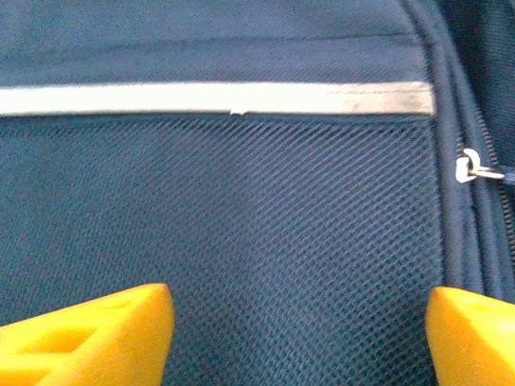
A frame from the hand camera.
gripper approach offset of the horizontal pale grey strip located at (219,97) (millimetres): 51
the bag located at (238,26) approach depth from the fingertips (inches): 2.8
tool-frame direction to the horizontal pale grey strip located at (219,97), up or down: up
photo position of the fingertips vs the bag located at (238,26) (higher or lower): lower
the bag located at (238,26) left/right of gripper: left
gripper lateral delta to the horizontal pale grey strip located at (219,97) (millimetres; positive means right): -27
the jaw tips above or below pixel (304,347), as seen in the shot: above
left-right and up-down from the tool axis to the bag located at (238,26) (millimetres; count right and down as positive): (-22, -60)
